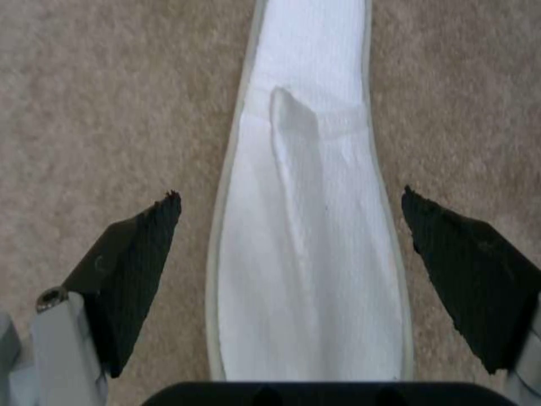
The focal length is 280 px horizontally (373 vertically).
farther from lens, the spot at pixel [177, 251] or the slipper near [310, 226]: the spot at pixel [177, 251]
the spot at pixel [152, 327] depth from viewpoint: 15.2 centimeters
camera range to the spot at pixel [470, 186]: 19.1 centimeters
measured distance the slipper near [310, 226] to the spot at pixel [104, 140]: 14.3 centimeters
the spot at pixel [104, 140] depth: 18.0 centimeters
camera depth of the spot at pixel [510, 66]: 22.4 centimeters
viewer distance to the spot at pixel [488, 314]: 7.9 centimeters
